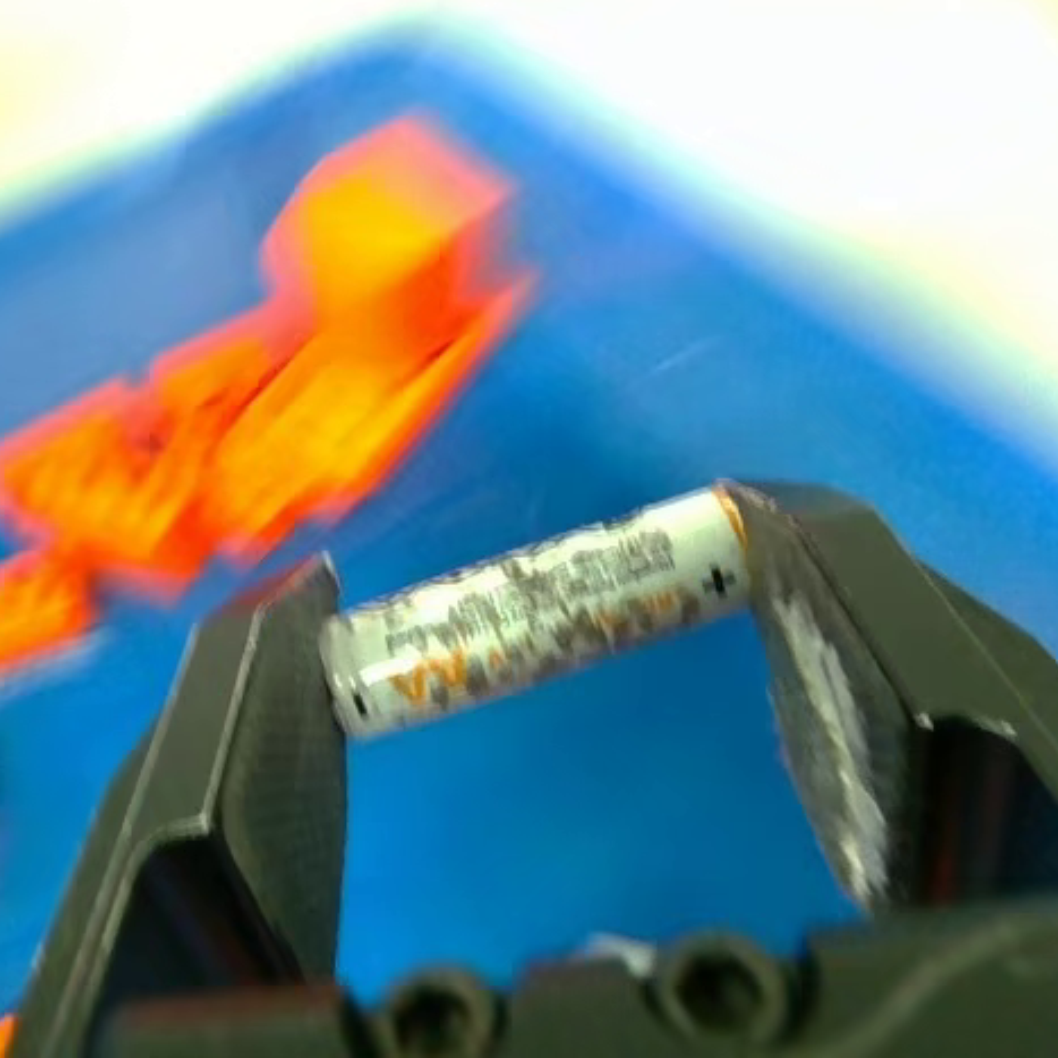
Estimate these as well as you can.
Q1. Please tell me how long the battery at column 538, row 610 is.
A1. It's about 0.046 m long.

